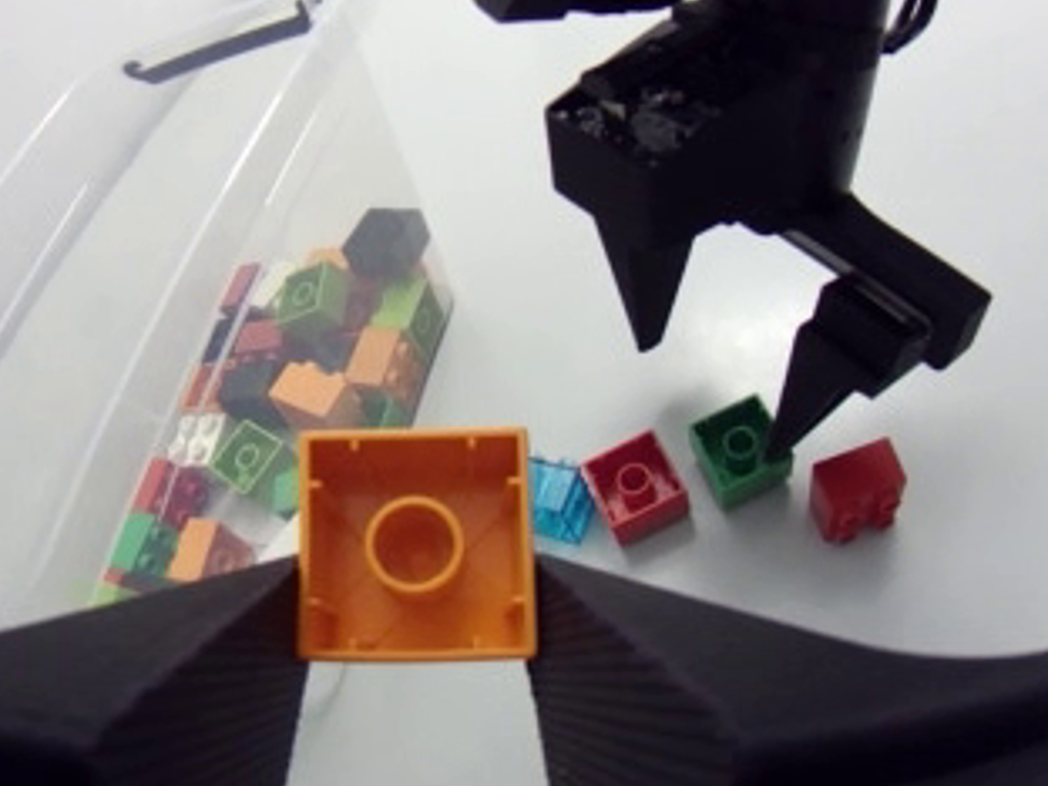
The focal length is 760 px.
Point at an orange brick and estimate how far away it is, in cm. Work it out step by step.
Location: (418, 535)
Edges: (416, 431), (416, 660)
Span in the image = 660 - 431 = 229 px
Real span ≈ 3.2 cm
Distance from the camera = focal length · real span / span in the image = 760 · 3.2 / 229 = 10.6 cm
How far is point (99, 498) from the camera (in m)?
0.17
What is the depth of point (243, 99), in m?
0.36
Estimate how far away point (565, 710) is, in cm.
8.1
